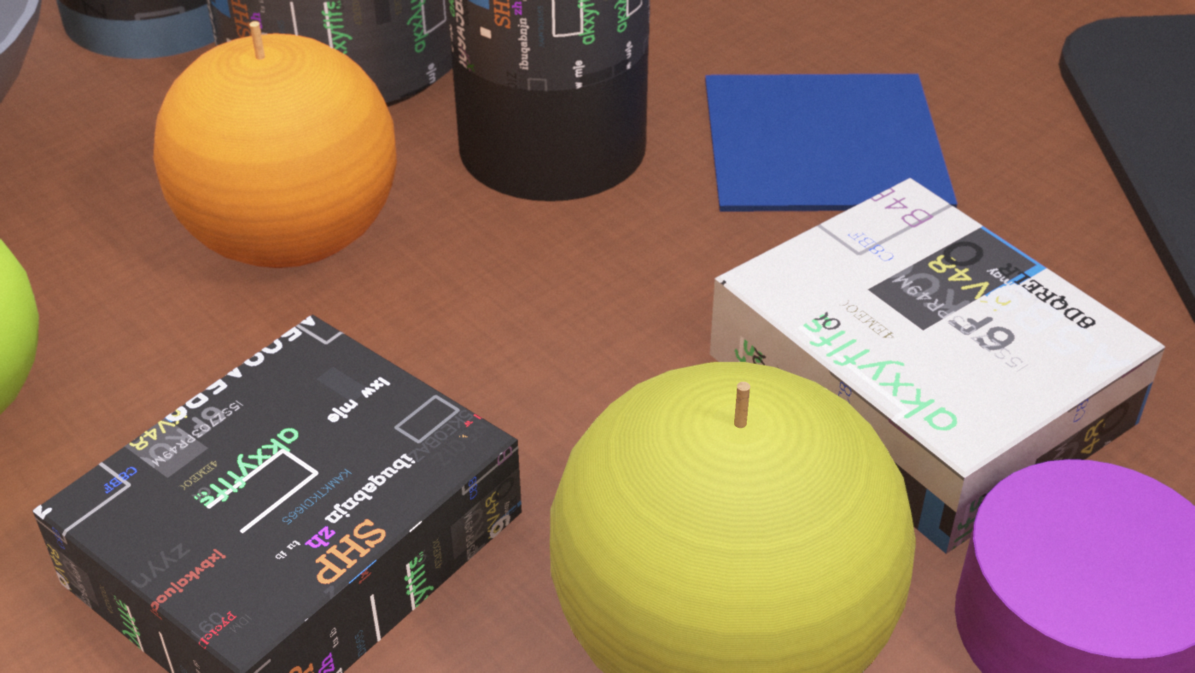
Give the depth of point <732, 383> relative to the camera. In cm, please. 30.3 cm
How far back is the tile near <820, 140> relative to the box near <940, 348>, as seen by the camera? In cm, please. 11.0 cm
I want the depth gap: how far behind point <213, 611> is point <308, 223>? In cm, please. 9.2 cm
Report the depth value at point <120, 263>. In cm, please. 43.9 cm
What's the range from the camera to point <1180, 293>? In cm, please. 42.3 cm
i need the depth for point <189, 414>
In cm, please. 35.5 cm
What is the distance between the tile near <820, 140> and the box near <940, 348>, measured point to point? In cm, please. 12.8 cm
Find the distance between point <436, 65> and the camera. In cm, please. 49.5 cm
